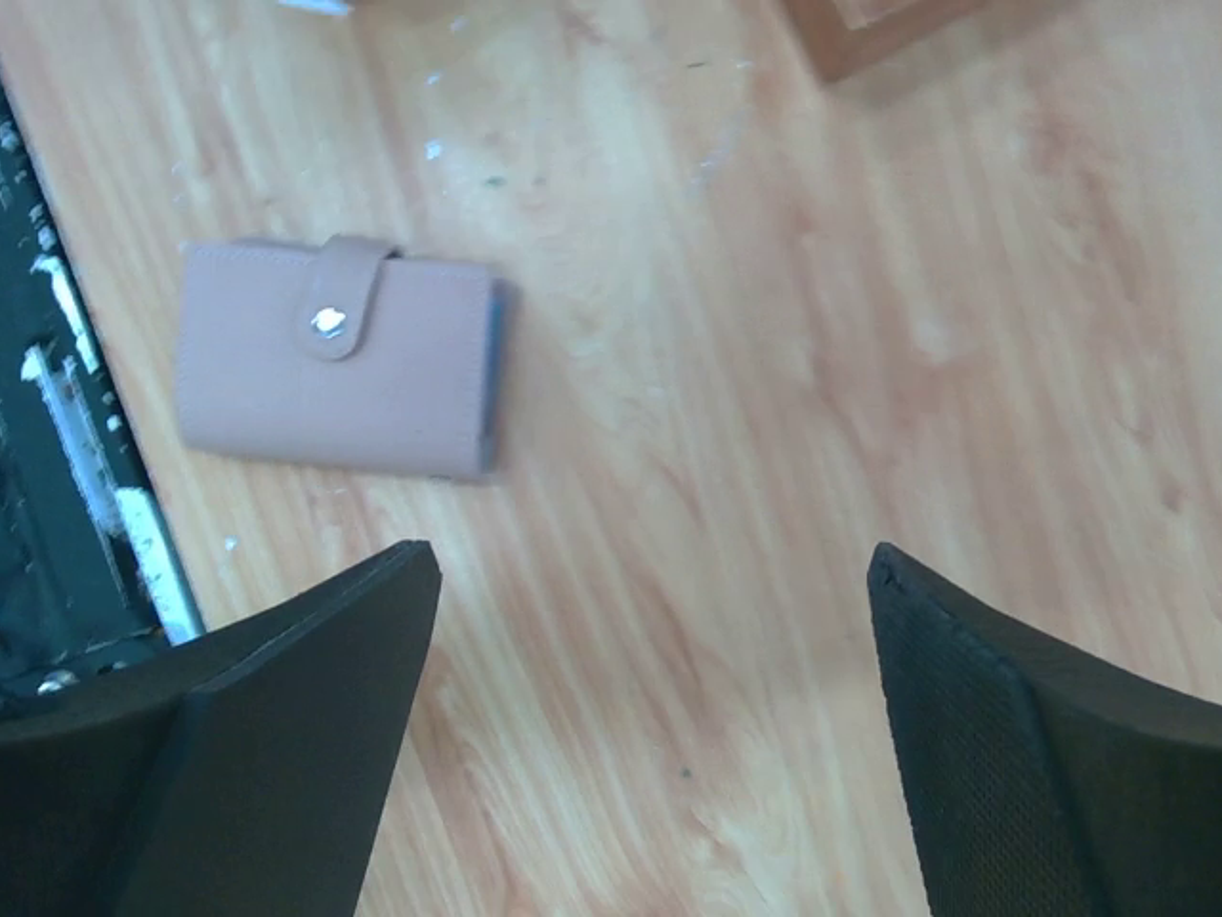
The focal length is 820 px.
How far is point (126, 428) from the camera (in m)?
0.301
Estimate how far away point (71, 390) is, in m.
0.299
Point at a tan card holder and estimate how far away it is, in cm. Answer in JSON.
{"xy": [342, 335], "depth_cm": 27.9}
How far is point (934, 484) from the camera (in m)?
0.318
